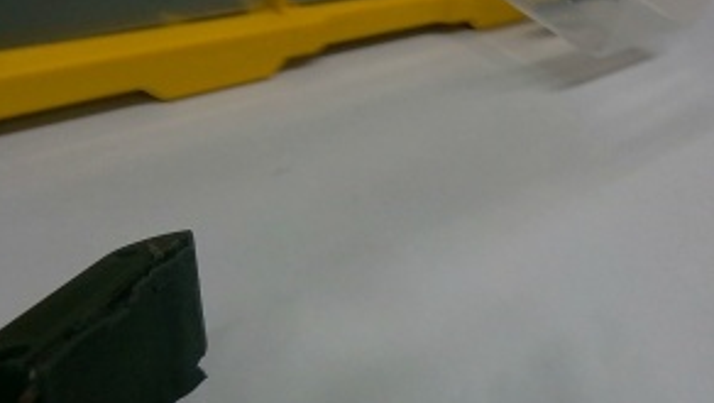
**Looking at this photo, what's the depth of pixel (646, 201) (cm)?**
about 21.8 cm

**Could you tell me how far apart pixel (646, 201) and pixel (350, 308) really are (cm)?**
about 14.3 cm

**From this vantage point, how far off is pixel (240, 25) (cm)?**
about 23.6 cm

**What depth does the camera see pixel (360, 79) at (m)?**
about 0.264 m

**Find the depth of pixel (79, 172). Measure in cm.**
about 19.4 cm

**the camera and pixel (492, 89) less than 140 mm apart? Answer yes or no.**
no

